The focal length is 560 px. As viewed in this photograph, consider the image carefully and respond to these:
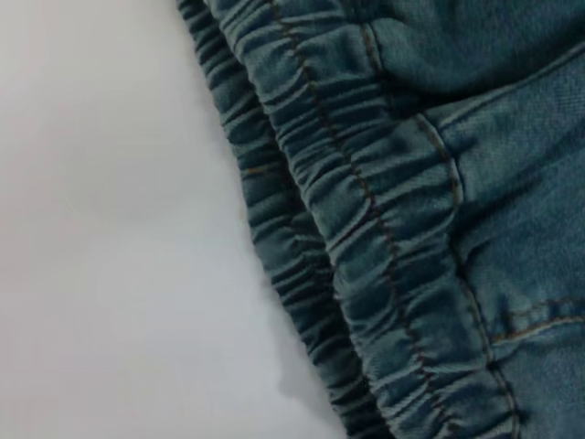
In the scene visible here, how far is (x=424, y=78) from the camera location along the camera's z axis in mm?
183

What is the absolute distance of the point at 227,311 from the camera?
7.93 inches

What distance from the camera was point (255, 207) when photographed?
197mm

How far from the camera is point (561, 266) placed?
0.183 m

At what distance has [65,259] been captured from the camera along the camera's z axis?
0.676ft

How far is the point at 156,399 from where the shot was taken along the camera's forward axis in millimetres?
206

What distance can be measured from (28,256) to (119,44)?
84 mm

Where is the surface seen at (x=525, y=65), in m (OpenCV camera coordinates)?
(0.079, -0.052, 0.186)

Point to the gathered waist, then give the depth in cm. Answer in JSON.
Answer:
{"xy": [366, 229], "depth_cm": 17.0}

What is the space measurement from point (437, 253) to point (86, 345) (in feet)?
0.427

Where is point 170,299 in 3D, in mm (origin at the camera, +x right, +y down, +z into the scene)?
(-42, 28, 203)

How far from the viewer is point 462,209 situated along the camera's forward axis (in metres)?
0.172

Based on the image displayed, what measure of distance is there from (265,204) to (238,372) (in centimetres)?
6.2

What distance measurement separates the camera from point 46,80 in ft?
0.669
